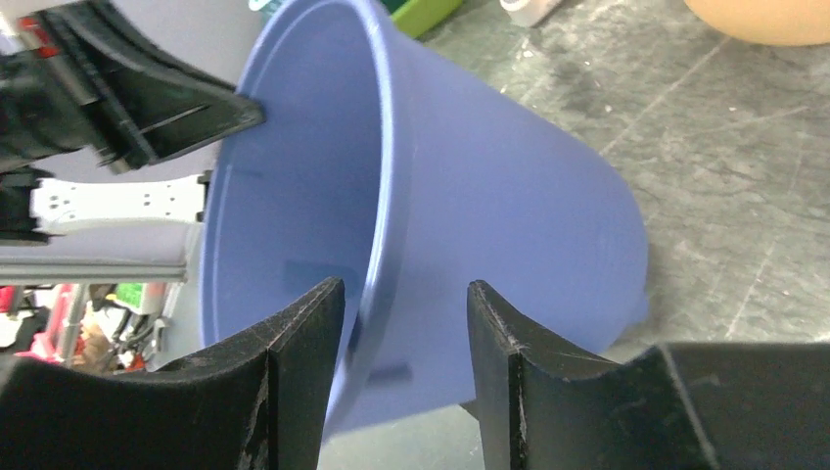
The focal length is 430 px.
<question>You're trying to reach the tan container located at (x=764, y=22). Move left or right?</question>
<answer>right</answer>
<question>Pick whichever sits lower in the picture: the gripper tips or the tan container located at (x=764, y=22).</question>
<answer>the gripper tips</answer>
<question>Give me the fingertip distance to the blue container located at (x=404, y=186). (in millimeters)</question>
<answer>approx. 36 mm</answer>
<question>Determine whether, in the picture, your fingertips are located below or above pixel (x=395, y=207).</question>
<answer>below</answer>
